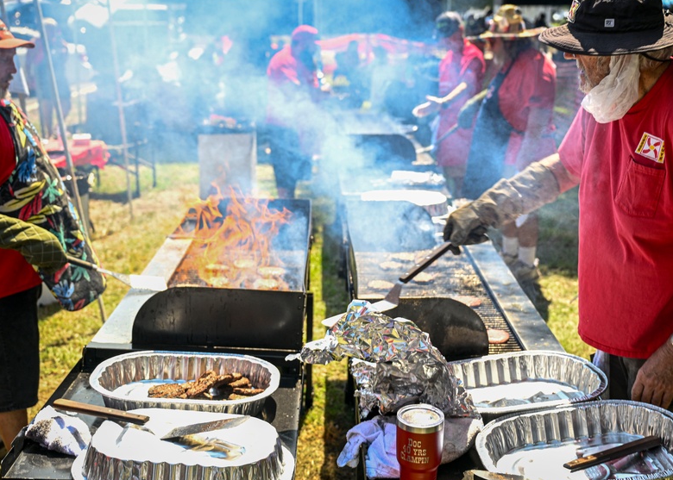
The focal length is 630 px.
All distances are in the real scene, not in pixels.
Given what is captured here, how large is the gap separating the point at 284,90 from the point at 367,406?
6.58 m

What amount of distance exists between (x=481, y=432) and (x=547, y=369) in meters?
0.90

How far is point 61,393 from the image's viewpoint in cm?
315

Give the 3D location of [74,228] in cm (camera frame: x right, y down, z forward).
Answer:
(-157, -7, 383)

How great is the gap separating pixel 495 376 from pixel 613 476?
0.90 m

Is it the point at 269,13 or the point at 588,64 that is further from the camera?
the point at 269,13

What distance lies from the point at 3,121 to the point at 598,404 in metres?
3.18

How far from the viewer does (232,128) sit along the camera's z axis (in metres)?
8.72

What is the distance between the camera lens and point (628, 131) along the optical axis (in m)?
2.45

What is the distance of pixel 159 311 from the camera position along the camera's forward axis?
11.3 feet

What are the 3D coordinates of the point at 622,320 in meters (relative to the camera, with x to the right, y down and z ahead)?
(1.18, 0.33, 2.62)

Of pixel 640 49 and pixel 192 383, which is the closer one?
pixel 640 49

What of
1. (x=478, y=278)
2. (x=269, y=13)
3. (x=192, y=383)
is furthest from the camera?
(x=269, y=13)

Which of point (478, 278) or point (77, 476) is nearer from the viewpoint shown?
point (77, 476)

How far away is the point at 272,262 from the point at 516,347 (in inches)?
84.6

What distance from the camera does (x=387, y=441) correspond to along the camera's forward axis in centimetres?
240

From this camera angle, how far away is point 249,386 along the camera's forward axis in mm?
3135

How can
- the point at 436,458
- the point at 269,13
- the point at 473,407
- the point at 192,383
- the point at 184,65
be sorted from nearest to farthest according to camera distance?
the point at 436,458, the point at 473,407, the point at 192,383, the point at 184,65, the point at 269,13

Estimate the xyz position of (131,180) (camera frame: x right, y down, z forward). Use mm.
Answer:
(-3625, -1056, 11248)

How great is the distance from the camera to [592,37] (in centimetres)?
238

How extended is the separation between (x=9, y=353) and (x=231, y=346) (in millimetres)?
1246

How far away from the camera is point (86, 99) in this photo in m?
13.7

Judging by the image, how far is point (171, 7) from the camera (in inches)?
952
